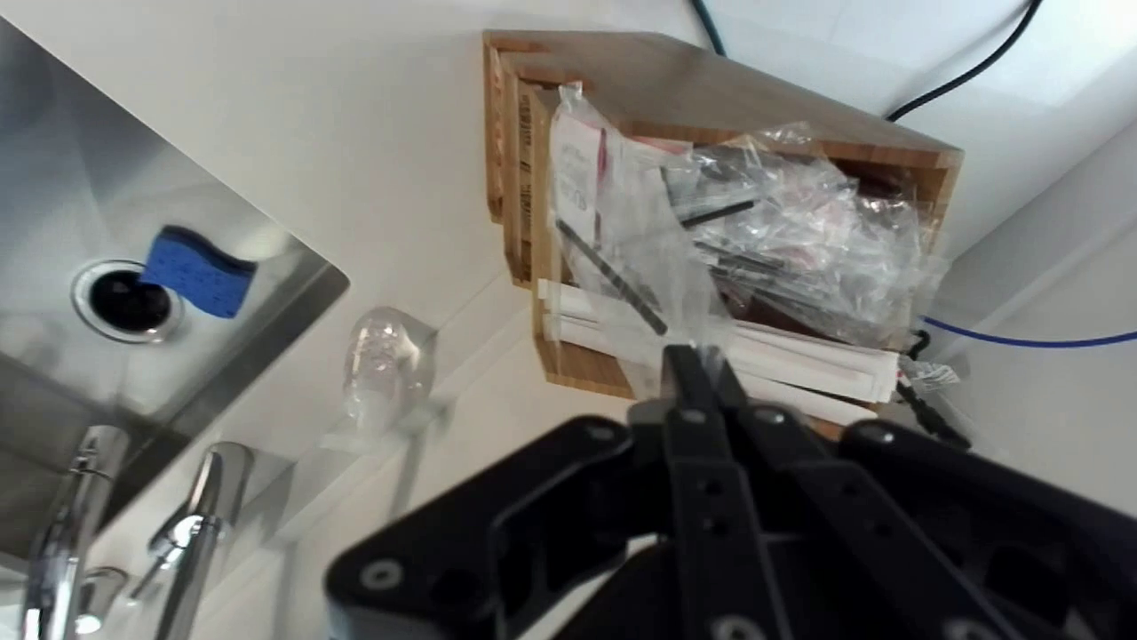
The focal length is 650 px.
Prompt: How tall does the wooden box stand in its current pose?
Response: 16.3 inches.

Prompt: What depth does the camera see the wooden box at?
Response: 15.8 inches.

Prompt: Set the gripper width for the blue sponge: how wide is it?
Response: 3.0 inches.

